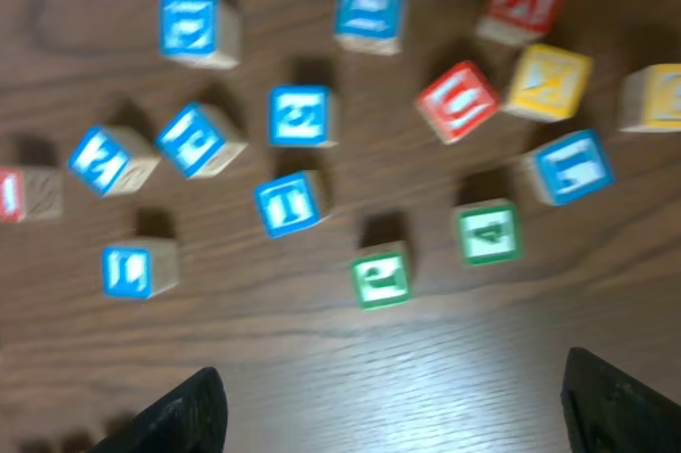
> What's the range from the camera to the green-lettered cube near (487, 219)? Answer in centimeters.
22.9
> Measure the width of the green-lettered cube near (487, 219) from the image. Answer in centimeters.
3.2
